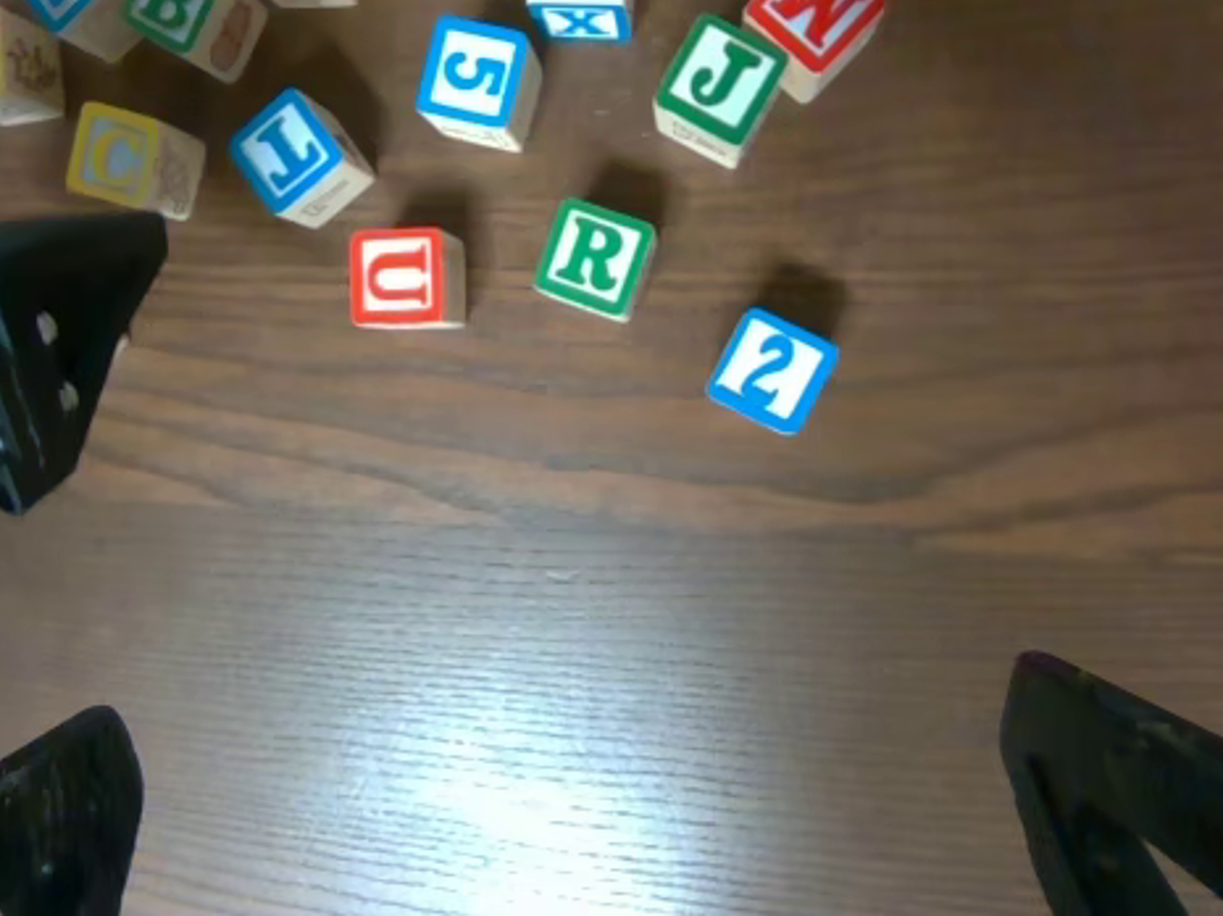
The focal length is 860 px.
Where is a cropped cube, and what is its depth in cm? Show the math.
Location: (311, 175)
Edge pixels: (260, 194), (340, 129)
Apparent span = sqrt((340 - 260)**2 + (194 - 129)**2) = 103 px
Physical span ~ 3.3 cm
Distance = focal length * physical span / apparent span = 860 * 3.3 / 103 = 27.6 cm
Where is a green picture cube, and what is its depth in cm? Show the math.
Location: (595, 261)
Edge pixels: (547, 243), (644, 275)
Apparent span = sqrt((644 - 547)**2 + (275 - 243)**2) = 102 px
Physical span ~ 3.1 cm
Distance = focal length * physical span / apparent span = 860 * 3.1 / 102 = 26.1 cm
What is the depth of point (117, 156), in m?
0.285
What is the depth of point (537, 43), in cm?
28.7
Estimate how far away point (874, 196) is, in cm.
27.3
